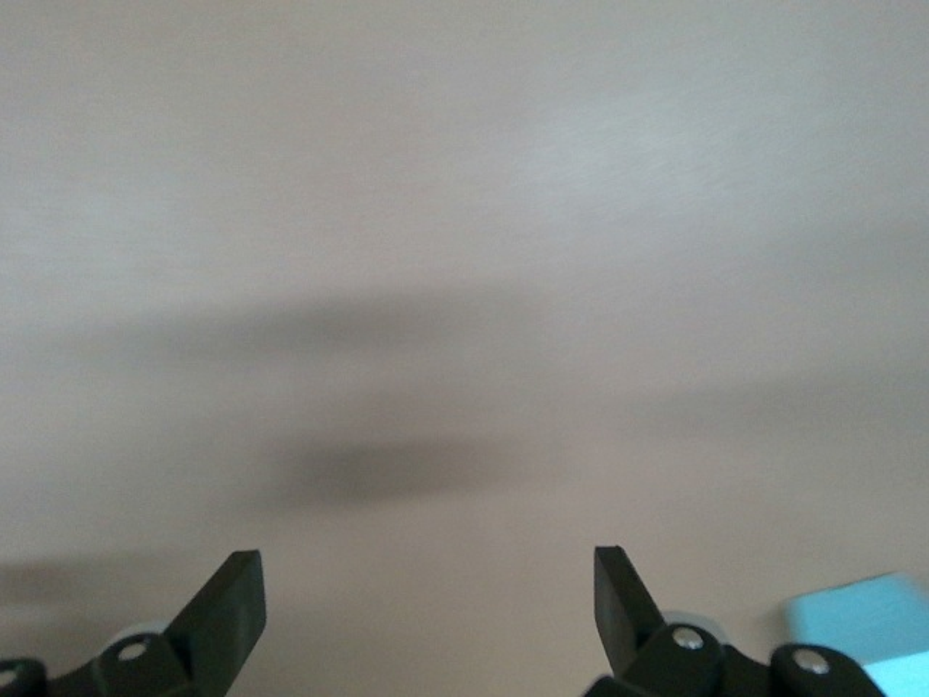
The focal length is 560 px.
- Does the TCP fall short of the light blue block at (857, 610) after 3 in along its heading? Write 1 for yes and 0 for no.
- 1
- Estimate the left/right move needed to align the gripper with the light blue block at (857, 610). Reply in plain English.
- To line the gripper up with the light blue block at (857, 610), it needs to move 23.9 cm right.
